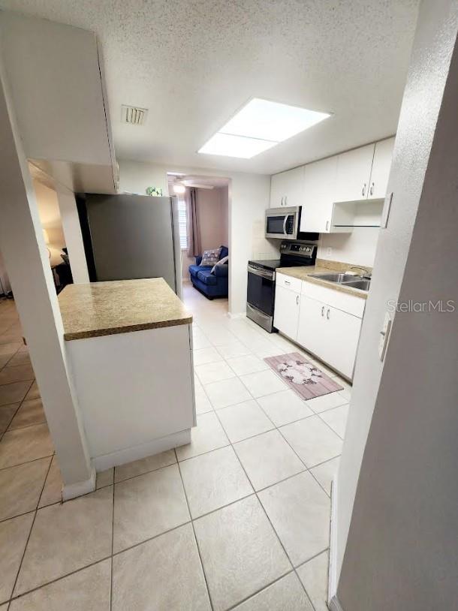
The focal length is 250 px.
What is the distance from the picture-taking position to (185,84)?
1418 millimetres

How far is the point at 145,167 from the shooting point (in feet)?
10.4

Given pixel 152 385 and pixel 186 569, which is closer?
pixel 186 569

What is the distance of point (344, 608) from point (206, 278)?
4.57m

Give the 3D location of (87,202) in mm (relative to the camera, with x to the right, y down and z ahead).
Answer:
(-1314, -958, 2293)

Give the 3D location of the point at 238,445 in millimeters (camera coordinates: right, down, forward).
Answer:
(65, 963, 1698)

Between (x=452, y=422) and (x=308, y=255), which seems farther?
(x=308, y=255)

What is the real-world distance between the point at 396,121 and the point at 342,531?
2553 mm

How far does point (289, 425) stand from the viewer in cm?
188

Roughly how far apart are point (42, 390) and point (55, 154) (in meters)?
1.06

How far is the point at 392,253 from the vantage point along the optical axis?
799 mm

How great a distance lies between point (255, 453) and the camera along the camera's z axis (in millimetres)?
1637

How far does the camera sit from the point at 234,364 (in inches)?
107

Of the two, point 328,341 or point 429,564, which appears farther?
point 328,341

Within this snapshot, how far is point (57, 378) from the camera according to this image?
3.87 ft

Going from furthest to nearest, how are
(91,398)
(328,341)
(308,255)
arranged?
(308,255)
(328,341)
(91,398)

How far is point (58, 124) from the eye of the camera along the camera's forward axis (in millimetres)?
1002

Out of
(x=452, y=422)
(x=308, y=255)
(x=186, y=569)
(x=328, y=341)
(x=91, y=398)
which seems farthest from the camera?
(x=308, y=255)

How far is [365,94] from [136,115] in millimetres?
1536

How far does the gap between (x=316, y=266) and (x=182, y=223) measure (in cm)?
424

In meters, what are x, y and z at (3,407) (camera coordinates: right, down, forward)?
(-1.83, 0.82, 2.00)

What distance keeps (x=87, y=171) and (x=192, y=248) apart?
525 cm

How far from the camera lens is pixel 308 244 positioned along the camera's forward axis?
3.53 metres
